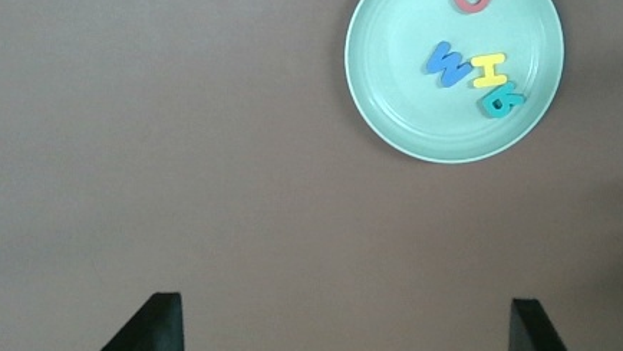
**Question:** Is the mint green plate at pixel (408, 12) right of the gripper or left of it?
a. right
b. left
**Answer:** a

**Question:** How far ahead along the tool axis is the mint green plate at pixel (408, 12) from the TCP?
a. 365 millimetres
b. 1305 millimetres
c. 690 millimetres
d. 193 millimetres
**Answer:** a

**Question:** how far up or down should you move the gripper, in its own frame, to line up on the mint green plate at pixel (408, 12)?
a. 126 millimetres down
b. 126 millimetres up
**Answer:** b

